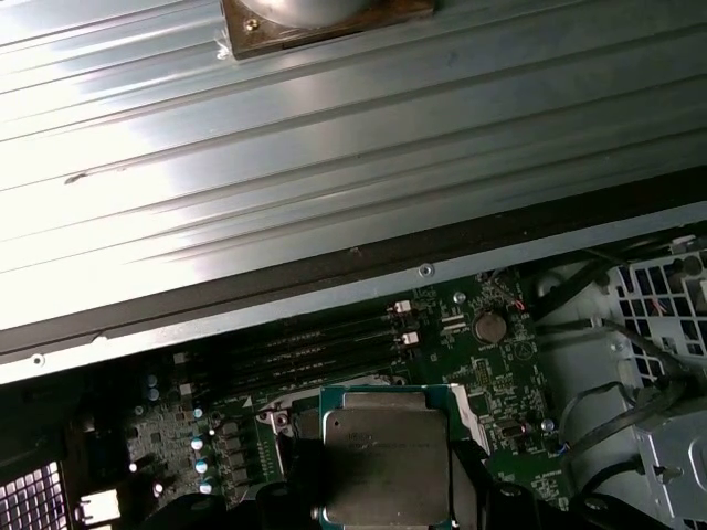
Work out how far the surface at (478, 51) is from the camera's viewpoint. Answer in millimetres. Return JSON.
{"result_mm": 324}
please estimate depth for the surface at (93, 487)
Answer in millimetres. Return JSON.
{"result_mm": 270}
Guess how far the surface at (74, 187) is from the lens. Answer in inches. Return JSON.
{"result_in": 12.9}
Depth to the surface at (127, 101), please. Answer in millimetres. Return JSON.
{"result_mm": 331}
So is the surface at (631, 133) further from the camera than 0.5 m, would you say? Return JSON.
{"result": false}
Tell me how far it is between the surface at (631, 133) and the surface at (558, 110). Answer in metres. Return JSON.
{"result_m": 0.054}
